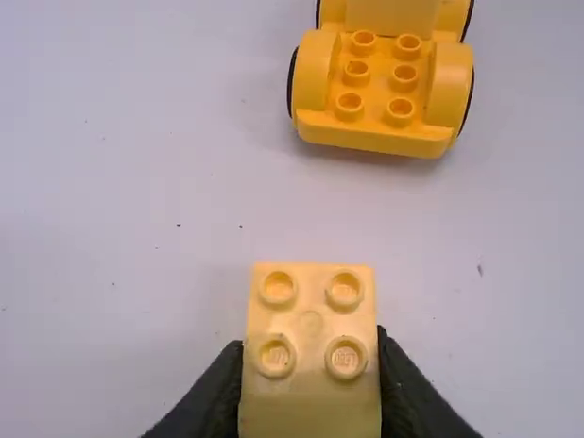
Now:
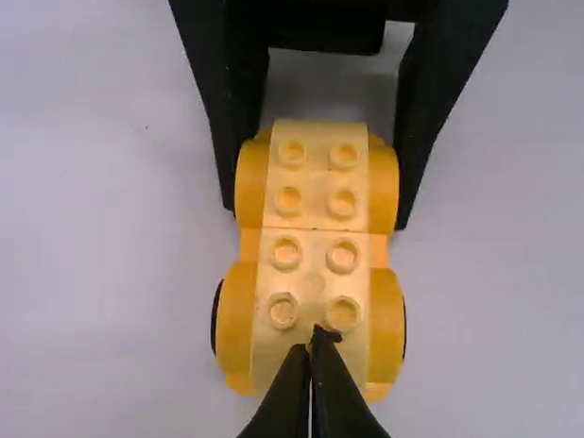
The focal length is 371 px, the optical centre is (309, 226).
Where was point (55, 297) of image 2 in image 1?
[149, 80]
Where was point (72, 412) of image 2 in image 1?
[150, 153]
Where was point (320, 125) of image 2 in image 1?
out of view
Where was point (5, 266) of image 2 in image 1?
[113, 59]
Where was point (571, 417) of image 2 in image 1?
out of view
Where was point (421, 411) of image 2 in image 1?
[473, 183]
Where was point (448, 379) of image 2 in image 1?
[501, 163]
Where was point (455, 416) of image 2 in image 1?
[506, 191]
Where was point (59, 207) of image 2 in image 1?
[161, 26]
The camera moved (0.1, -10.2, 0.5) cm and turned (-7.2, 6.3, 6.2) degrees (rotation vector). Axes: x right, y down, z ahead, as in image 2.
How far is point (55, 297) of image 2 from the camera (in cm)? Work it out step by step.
In image 1: (149, 80)
Lens distortion: small
Without the rotation = (149, 80) rotated by (7.2, -6.3, -6.2) degrees = (67, 35)
Disparity in y = 35 - 297 = -262 px
Pixels from centre = 35 - 226 = -191 px
Depth = (focal length * move down - pixels from centre * move ahead) / disparity = (371 * (-10.2) - (-191) * 0.5) / (-262) = (-3784.2 - (-95.5)) / (-262) = -3688.7 / (-262) = 14.1 cm
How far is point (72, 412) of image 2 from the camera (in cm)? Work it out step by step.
In image 1: (150, 153)
Lens distortion: small
Without the rotation = (150, 153) rotated by (7.2, -6.3, -6.2) degrees = (83, 119)
Disparity in y = 119 - 412 = -293 px
Pixels from centre = 119 - 226 = -107 px
Depth = (focal length * move down - pixels from centre * move ahead) / disparity = (371 * (-10.2) - (-107) * 0.5) / (-293) = (-3784.2 - (-53.5)) / (-293) = -3730.7 / (-293) = 12.7 cm
